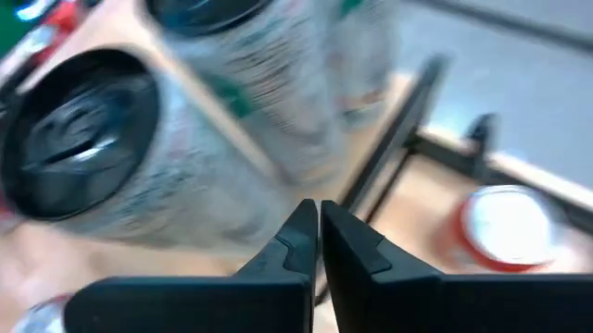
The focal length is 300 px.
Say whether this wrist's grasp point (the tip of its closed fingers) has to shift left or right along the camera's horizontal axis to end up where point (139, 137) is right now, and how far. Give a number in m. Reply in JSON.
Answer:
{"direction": "left", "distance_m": 0.051}

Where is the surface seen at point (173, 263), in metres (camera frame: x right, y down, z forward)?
(-0.155, 0.127, 0.386)

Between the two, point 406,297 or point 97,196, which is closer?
point 406,297

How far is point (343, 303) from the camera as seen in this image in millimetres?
78

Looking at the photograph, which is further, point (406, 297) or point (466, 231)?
point (466, 231)

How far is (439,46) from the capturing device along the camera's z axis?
1.350 metres

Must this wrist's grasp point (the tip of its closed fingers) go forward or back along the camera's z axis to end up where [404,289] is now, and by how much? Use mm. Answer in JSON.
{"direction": "back", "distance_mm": 64}

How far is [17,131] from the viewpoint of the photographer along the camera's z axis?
9.0cm

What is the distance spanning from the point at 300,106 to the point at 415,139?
0.264 m

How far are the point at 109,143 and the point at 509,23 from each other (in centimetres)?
167.8

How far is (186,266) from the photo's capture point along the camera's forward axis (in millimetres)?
380

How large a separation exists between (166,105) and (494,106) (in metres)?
1.401

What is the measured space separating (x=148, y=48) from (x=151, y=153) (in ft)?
0.987

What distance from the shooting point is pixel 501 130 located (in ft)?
3.781

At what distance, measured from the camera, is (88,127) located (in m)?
0.084

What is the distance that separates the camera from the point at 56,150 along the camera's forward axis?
0.276 feet

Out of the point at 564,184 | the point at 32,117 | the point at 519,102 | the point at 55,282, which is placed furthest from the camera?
the point at 519,102

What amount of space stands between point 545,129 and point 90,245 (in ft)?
4.670

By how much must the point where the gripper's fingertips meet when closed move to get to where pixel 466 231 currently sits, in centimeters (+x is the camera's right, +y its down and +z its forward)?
(11.2, 3.0, 10.6)

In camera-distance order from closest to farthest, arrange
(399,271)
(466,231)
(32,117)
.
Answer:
(399,271) < (32,117) < (466,231)

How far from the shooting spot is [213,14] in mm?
88

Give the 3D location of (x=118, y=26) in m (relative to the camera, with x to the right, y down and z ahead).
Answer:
(-0.208, -0.163, 0.352)

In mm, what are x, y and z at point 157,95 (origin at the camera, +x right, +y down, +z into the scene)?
(-38, -19, 84)

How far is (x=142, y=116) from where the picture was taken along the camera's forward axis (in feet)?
0.268

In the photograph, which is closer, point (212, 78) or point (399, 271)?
point (399, 271)

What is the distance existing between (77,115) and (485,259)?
0.244 metres

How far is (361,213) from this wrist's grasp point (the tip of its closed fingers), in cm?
25.5
